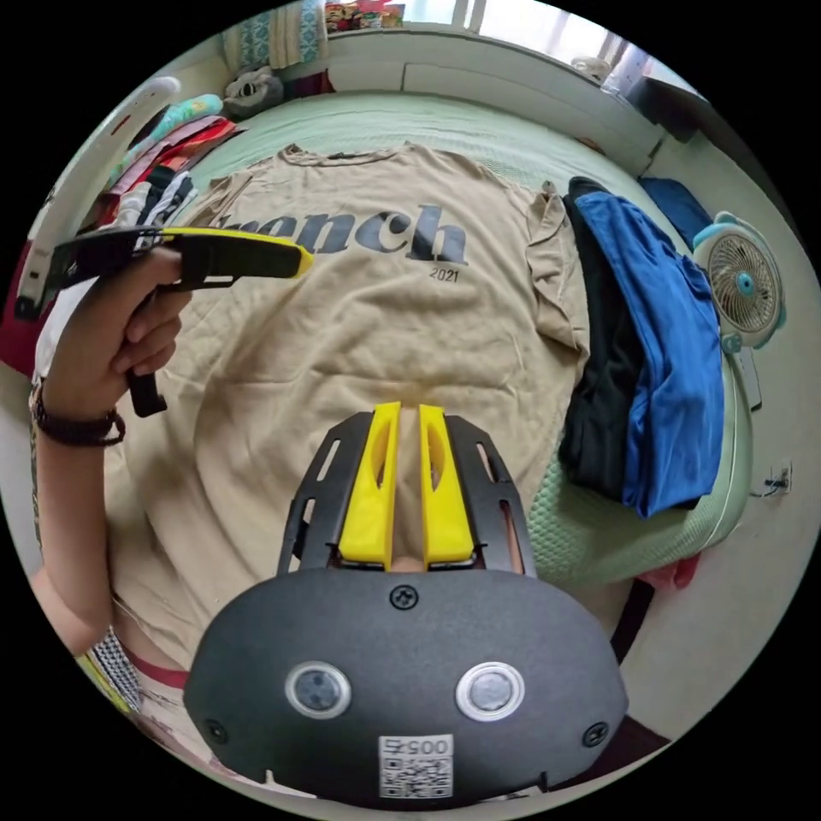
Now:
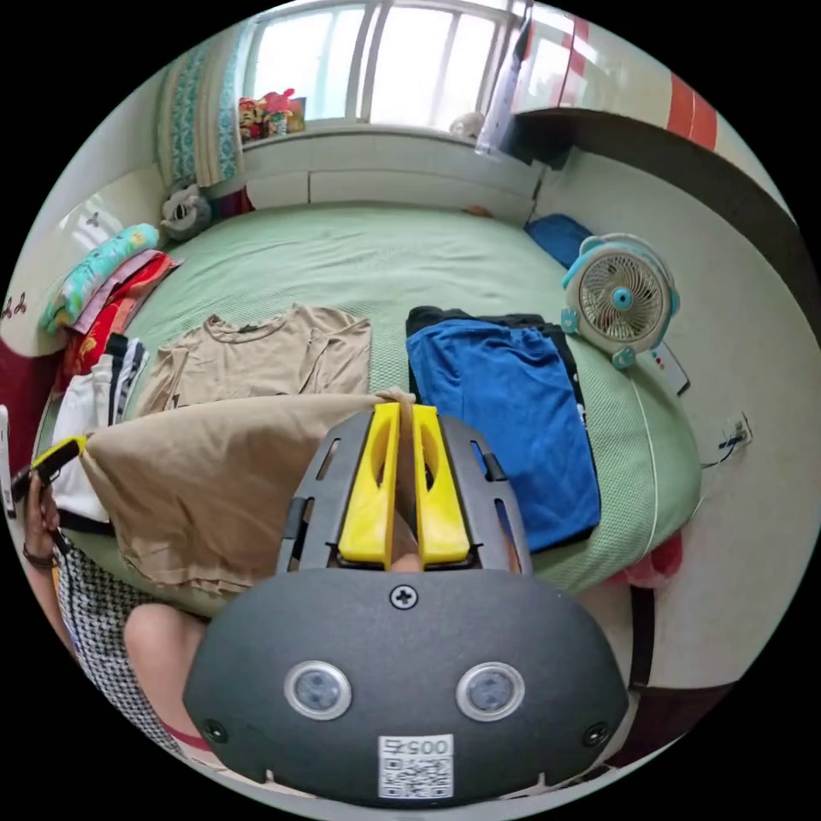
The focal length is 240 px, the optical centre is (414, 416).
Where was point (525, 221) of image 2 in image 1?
[638, 174]
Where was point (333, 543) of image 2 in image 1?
on the gripper
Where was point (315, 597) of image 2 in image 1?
on the gripper
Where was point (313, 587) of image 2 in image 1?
on the gripper
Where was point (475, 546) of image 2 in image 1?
on the gripper
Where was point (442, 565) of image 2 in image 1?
on the gripper
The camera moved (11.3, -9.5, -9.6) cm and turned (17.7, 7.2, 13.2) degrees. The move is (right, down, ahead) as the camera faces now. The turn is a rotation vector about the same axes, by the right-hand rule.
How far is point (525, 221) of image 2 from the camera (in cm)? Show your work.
Same point in image 1: (638, 174)
Lens distortion: too large to triangulate
Estimated depth ≈ 117.0 cm
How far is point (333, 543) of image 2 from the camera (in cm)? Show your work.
Same point in image 1: it moves with the camera, so can't triangulate
Estimated depth ≈ 6.1 cm
